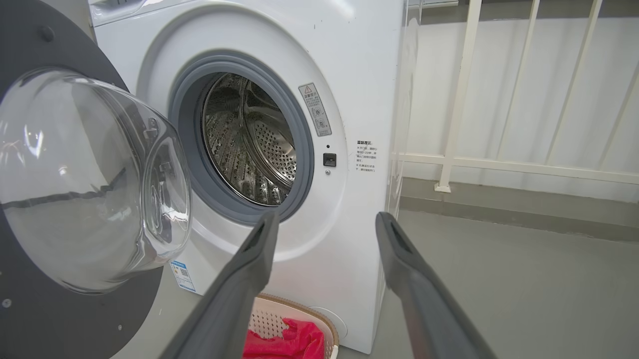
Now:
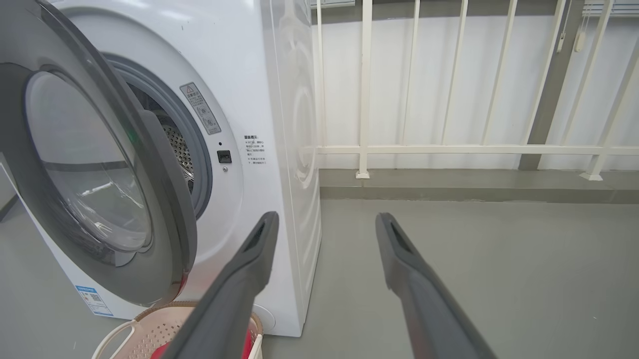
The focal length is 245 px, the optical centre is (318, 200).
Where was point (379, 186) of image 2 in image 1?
[460, 202]
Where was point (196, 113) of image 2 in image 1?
[310, 114]
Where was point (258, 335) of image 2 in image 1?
[335, 346]
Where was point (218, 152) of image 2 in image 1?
[324, 155]
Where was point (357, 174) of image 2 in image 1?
[437, 187]
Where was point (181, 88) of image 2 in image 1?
[300, 88]
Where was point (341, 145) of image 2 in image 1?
[421, 154]
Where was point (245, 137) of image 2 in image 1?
[358, 143]
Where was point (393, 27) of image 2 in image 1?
[500, 28]
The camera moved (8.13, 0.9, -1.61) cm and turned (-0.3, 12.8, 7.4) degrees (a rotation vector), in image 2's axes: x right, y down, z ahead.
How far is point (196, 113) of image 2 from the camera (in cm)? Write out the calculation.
Match in image 1: (310, 114)
Lens distortion: small
Without the rotation = (310, 114) rotated by (0.3, -12.8, -7.4) degrees = (242, 115)
Shift in x = 242 - 196 = 46 px
Pixels from centre = 242 - 318 = -76 px
Depth = (focal length * move right - pixels from centre * move ahead) / shift = (245 * 8.13 - (-76) * (-1.61)) / 46 = (1991.85 - 122.36) / 46 = 1869.49 / 46 = 40.6 cm
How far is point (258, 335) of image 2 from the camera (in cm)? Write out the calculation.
Match in image 1: (335, 346)
Lens distortion: small
Without the rotation = (335, 346) rotated by (0.3, -12.8, -7.4) degrees = (299, 345)
Shift in x = 299 - 258 = 41 px
Pixels from centre = 299 - 318 = -19 px
Depth = (focal length * move right - pixels from centre * move ahead) / shift = (245 * 8.13 - (-19) * (-1.61)) / 41 = (1991.85 - 30.59) / 41 = 1961.26 / 41 = 47.8 cm
